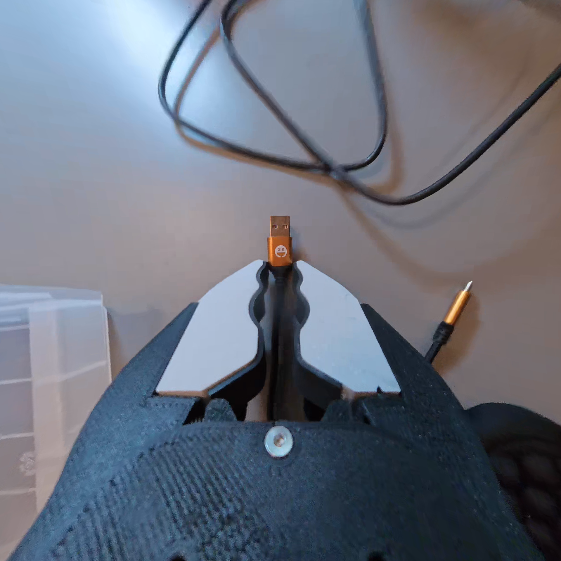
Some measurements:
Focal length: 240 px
[request] Which one is farther, camera-wise: pixel [527, 519] or pixel [41, 210]?
[reply] pixel [41, 210]
[request] Can you tell how far pixel [122, 284] is from the camera in m? Leave out the unit.
[reply] 0.157
[request] please estimate depth for pixel [272, 333]
[m] Leave out the unit.
[reply] 0.149
[request] Say the depth of pixel [162, 246]. [m] Leave out the unit.
[reply] 0.157
[request] distance camera pixel [507, 332]
[m] Leave out the unit.
[reply] 0.140
[request] What depth would a depth sensor at the camera report for pixel [342, 116] in m? Leave out the unit.
[reply] 0.153
